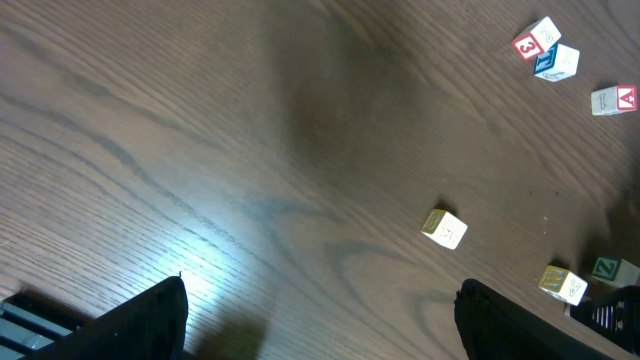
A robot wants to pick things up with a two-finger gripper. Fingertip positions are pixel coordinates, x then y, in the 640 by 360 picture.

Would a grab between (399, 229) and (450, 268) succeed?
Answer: No

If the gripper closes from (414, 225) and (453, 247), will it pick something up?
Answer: Yes

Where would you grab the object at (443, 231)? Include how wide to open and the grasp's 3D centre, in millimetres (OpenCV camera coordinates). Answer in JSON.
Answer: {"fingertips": [[438, 193], [439, 258]], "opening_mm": 74, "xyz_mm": [130, 50, 362]}

